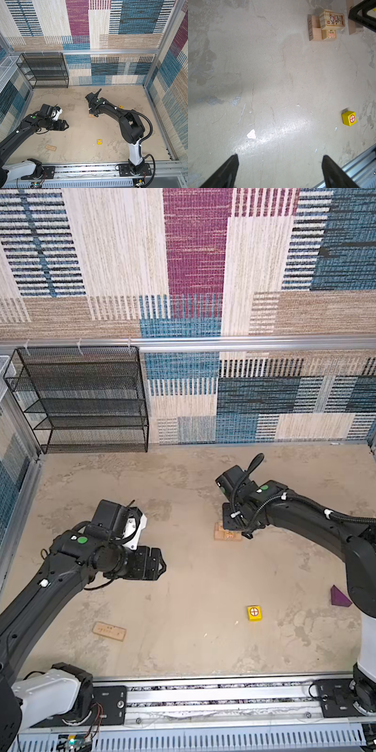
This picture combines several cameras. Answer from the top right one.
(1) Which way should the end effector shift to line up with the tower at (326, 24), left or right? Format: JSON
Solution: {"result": "right"}
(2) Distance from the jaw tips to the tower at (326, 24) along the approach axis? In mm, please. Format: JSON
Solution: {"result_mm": 190}
